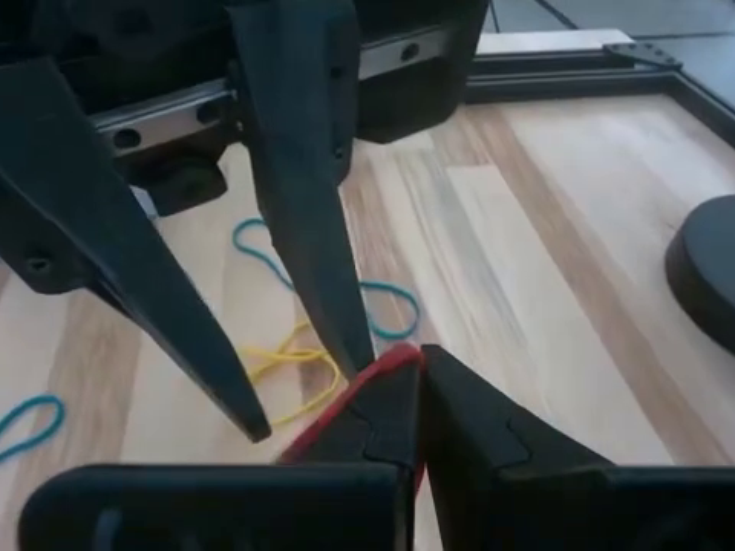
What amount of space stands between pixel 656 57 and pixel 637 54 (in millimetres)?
20

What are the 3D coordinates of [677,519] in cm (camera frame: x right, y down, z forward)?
(2.3, 1.8, 3.6)

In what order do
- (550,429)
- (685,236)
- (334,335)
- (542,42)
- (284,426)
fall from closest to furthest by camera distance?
(550,429)
(334,335)
(284,426)
(685,236)
(542,42)

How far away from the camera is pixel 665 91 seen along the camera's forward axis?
20.21 inches

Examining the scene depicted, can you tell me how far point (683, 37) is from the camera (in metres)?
2.98

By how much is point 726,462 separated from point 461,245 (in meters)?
0.19

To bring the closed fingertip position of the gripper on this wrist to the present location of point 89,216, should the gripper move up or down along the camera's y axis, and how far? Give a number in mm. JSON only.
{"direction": "up", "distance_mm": 30}

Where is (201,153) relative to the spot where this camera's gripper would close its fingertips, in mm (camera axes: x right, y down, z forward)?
(-59, -54, 32)

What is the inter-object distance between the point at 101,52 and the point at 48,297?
0.815 ft

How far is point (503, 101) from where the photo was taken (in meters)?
0.49

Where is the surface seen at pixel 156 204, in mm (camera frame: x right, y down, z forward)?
(-61, -20, 143)

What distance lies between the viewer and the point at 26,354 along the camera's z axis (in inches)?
10.80

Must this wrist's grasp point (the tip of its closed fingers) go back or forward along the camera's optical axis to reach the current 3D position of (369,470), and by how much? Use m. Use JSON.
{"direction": "back", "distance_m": 0.073}

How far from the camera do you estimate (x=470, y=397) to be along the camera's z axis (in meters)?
0.08

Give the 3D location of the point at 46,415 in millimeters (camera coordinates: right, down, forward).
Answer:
(-162, 71, 249)

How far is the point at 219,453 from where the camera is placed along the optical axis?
236mm

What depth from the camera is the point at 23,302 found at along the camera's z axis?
30.1 cm

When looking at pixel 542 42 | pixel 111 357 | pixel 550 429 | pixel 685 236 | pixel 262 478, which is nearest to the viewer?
pixel 262 478

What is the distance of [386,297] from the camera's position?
30.9 centimetres

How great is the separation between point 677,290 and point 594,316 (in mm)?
61

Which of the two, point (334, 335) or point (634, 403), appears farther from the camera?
point (634, 403)

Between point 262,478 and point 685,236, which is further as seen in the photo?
point 685,236

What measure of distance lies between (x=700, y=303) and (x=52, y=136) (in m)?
0.33

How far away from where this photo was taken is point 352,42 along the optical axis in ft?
0.37

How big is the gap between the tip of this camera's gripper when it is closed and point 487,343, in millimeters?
187

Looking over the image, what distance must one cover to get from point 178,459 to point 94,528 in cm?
22.1

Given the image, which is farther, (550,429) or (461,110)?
(461,110)
